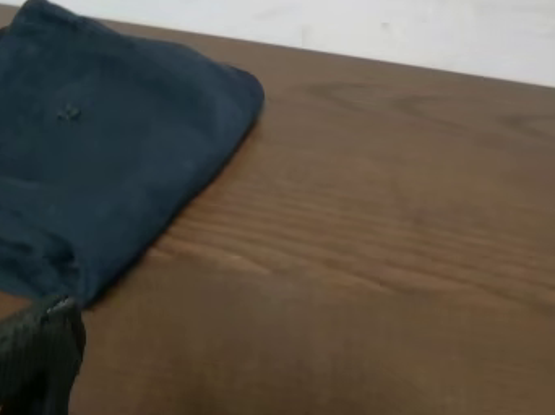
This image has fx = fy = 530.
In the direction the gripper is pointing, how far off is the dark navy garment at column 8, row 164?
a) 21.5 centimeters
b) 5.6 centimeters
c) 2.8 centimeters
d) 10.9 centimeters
a) 21.5 centimeters
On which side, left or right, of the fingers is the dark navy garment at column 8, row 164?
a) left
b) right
a) left
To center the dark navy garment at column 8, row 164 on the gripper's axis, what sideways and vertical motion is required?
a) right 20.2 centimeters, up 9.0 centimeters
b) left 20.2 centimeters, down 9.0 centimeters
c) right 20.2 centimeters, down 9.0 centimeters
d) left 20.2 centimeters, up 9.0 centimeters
b) left 20.2 centimeters, down 9.0 centimeters
